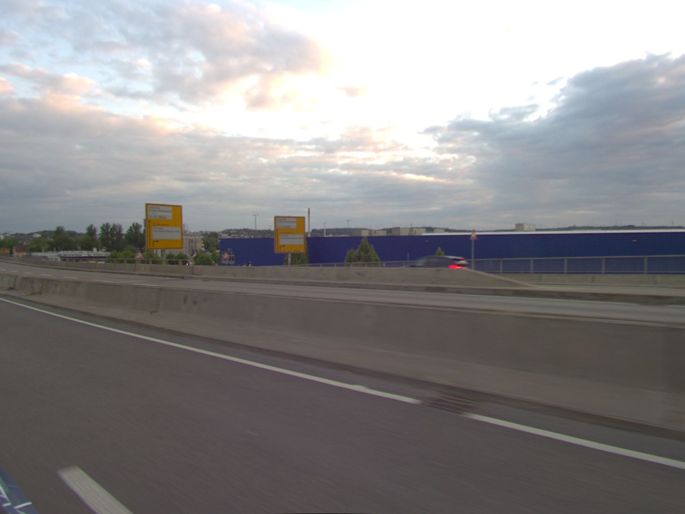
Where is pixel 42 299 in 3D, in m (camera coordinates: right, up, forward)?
(-11.08, -1.51, 15.39)

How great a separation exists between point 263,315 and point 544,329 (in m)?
4.73

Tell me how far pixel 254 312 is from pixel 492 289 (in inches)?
360

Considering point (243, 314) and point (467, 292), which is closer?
point (243, 314)

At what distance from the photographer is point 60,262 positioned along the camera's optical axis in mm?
46927

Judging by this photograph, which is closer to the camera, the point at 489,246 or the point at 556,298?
the point at 556,298

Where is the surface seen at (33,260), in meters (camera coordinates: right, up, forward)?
(-41.80, -0.42, 56.32)

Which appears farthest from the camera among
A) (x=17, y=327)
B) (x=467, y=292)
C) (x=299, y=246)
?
(x=299, y=246)

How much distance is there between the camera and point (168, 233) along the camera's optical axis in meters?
33.8

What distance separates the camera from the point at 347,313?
6587 mm

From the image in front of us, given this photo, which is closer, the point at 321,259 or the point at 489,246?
the point at 489,246

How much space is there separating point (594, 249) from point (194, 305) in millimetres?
50886

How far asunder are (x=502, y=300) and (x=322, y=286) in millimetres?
8130

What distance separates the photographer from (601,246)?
160 ft

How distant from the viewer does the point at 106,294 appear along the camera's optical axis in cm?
1243

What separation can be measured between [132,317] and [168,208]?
84.4 feet

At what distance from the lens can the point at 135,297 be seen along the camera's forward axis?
11.3 metres

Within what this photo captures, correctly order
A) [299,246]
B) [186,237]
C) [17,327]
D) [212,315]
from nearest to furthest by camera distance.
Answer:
[212,315], [17,327], [186,237], [299,246]

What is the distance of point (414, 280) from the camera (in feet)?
54.3

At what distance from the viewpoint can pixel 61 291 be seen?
597 inches

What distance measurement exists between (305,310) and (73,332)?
220 inches

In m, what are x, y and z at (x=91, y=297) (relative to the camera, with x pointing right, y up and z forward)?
(-7.85, -1.22, 13.10)

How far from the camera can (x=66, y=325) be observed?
391 inches
